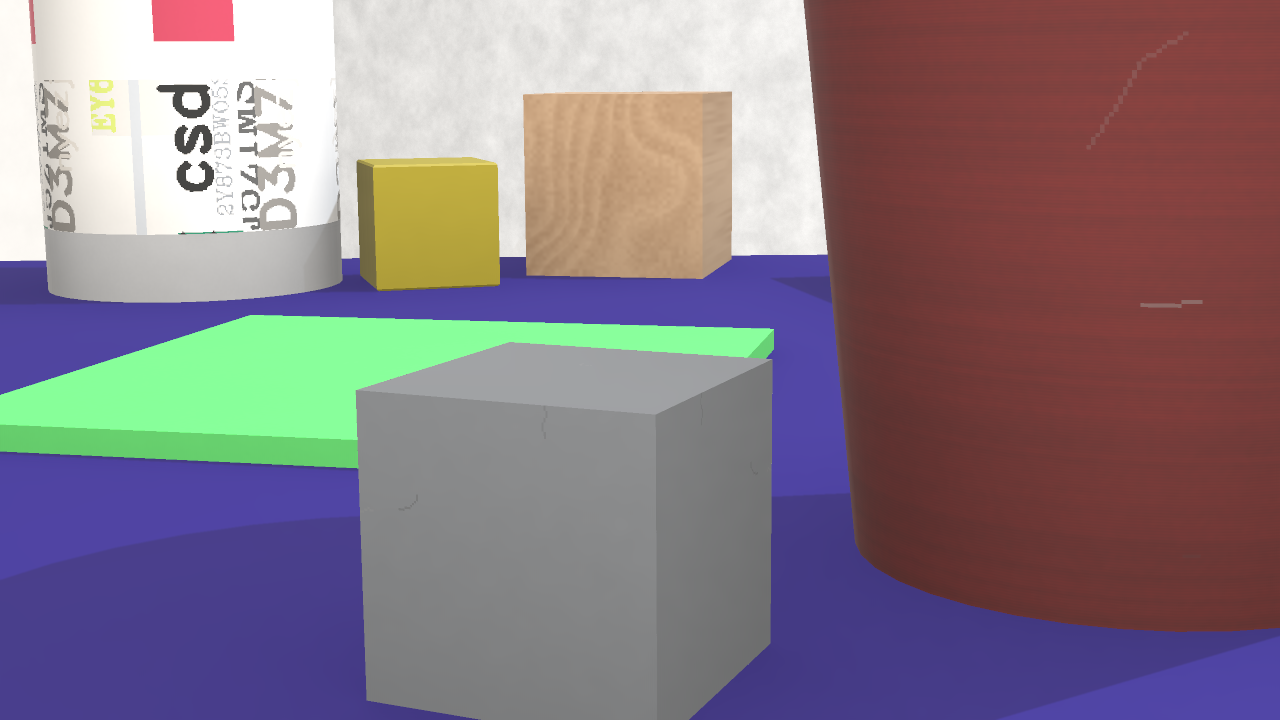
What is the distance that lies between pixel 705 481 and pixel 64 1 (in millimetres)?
282

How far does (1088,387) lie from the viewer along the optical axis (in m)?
0.145

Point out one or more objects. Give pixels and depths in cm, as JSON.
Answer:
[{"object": "block", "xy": [428, 223], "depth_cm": 38.7}]

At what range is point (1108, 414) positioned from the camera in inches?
5.71

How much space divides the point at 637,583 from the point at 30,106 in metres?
3.285

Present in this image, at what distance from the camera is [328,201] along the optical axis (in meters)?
0.393

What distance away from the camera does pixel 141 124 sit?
363 millimetres

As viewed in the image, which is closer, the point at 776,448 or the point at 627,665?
the point at 627,665

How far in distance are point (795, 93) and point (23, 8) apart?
4.770ft

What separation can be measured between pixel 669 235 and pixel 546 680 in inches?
11.20

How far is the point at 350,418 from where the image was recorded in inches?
8.88

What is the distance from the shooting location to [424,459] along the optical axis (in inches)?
5.05

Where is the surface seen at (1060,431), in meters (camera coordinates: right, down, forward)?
(0.037, 0.006, 0.147)

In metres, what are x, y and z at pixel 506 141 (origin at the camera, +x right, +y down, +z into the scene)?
(-0.261, -0.427, 3.277)

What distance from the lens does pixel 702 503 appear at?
129 millimetres

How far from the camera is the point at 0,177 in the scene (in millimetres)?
3124

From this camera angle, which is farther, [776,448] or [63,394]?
[63,394]

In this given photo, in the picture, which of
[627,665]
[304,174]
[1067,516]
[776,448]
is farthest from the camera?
[304,174]
